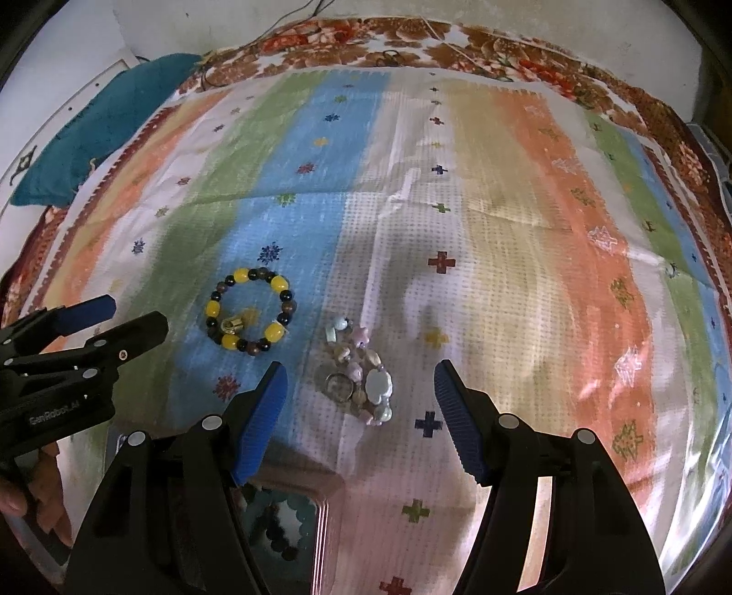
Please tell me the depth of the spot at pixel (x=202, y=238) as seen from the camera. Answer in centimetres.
It's about 24.8 centimetres away.
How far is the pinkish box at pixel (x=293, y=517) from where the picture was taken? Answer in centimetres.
I'd say 13.2 centimetres.
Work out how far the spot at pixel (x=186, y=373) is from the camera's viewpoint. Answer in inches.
It's 7.3 inches away.
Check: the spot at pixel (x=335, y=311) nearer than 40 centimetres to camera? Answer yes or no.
Yes
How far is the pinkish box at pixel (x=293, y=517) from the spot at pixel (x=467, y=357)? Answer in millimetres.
Roughly 156 millimetres.
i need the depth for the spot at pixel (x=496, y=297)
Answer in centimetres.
About 19.2 centimetres from the camera.
